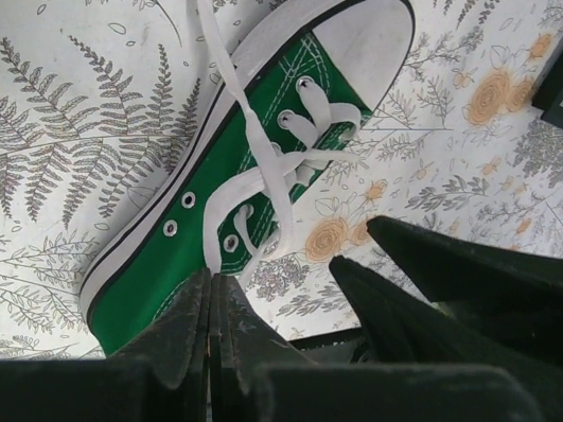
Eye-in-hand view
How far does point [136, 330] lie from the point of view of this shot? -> 23.9 cm
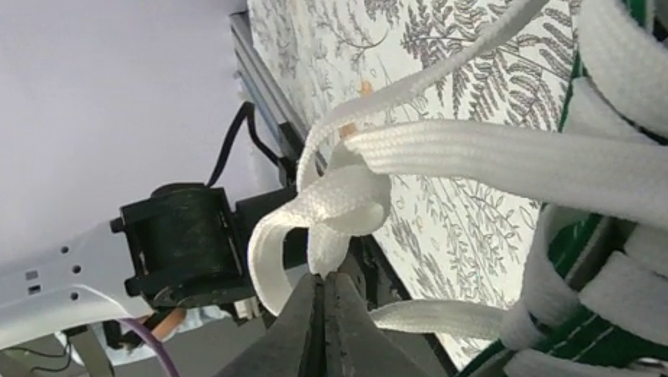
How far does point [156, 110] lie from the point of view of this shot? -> 73.3 cm
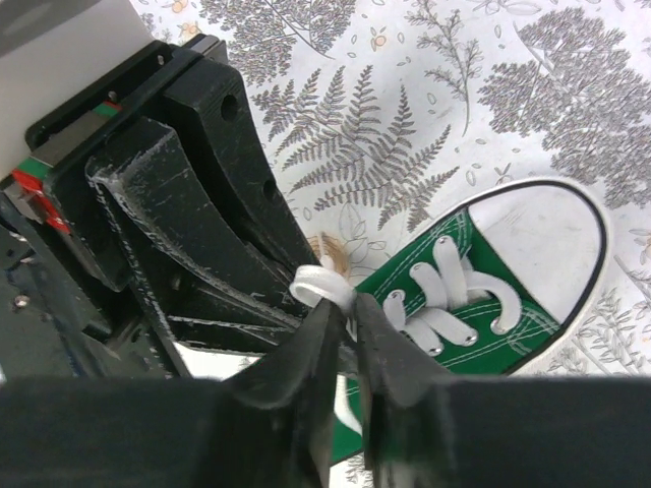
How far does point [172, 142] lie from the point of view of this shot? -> 11.4 cm
